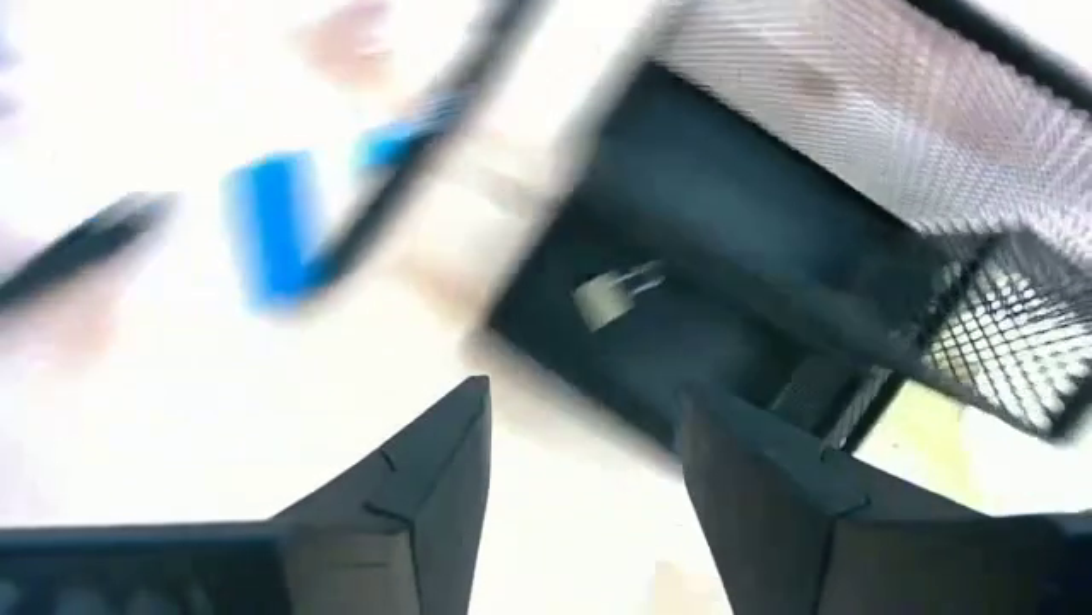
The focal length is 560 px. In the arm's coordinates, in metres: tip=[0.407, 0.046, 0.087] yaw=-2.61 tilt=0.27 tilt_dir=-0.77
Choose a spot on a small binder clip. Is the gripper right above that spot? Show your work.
Small binder clip: pixel (604, 296)
Spot straight below the gripper: (590, 333)
Error right in the image ≈ 0.005 m
Error up in the image ≈ 0.013 m
Image right, in the arm's axes = (cos(yaw), sin(yaw)) = (cos(-2.61), sin(-2.61)) = (-0.862, -0.507)
Image up, in the arm's axes = (-sin(yaw), cos(yaw)) = (0.507, -0.862)
Move = error right × image right + error up × image up = 0.005 × (-0.862, -0.507) + 0.013 × (0.507, -0.862) = (0.002, -0.014) m
Target = tip + move = (0.407, 0.046) + (0.002, -0.014) = (0.409, 0.032) m
Length of the move = √(0.002² + (-0.014)²) = 0.014 m
Lined up (within 0.02 m)? 0.014 < 0.02, so yes
